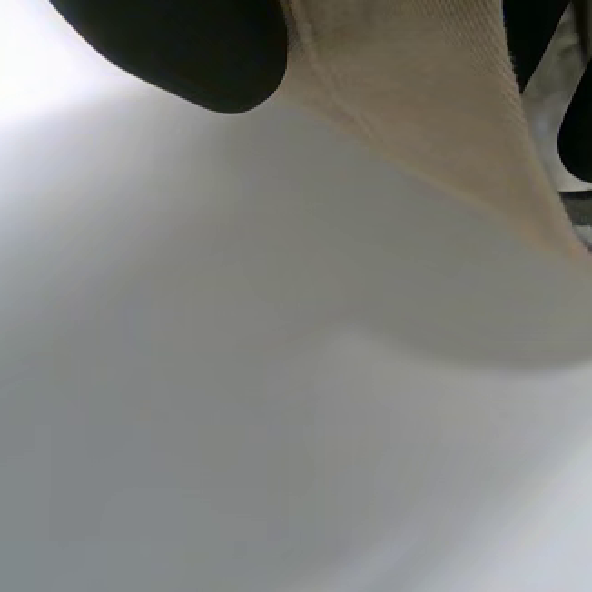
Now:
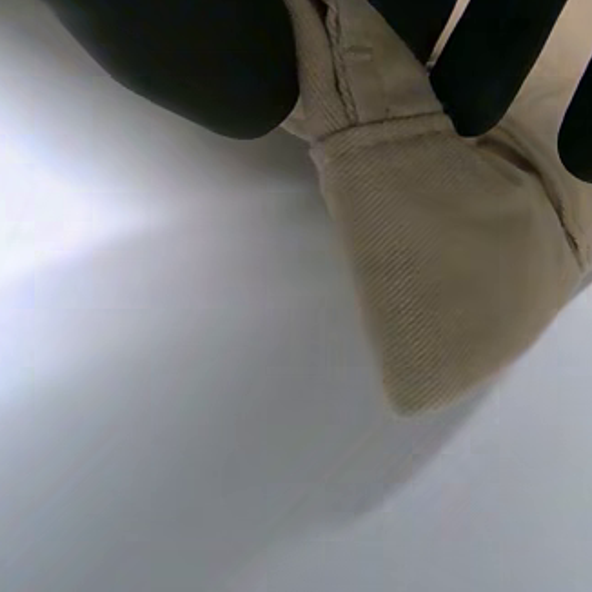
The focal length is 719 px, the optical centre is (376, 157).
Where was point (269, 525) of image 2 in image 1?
[300, 317]
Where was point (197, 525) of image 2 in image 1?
[238, 308]
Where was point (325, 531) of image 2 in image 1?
[347, 329]
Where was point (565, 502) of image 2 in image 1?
[557, 337]
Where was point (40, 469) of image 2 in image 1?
[108, 243]
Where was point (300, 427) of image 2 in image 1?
[333, 242]
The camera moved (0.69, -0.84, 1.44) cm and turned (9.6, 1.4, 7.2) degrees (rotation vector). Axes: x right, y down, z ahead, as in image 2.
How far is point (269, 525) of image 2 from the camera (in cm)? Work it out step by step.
Same point in image 1: (300, 317)
Lens distortion: small
With the camera's turn undone = (300, 317) rotated by (-9.6, -1.4, -7.2) degrees = (307, 460)
Shift in y = 460 − 525 = -65 px
Pixels from centre = 460 − 157 = 303 px
Depth = (focal length × move down − pixels from centre × move ahead) / shift = (719 × (-0.84) − 303 × 1.44) / (-65) = (-603.96 − 436.32) / (-65) = -1040.28 / (-65) = 16.0 cm
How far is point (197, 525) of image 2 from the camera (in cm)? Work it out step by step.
Same point in image 1: (238, 308)
Lens distortion: small
With the camera's turn undone = (238, 308) rotated by (-9.6, -1.4, -7.2) degrees = (241, 459)
Shift in y = 459 − 525 = -66 px
Pixels from centre = 459 − 157 = 302 px
Depth = (focal length × move down − pixels from centre × move ahead) / shift = (719 × (-0.84) − 302 × 1.44) / (-66) = (-603.96 − 434.88) / (-66) = -1038.84 / (-66) = 15.7 cm
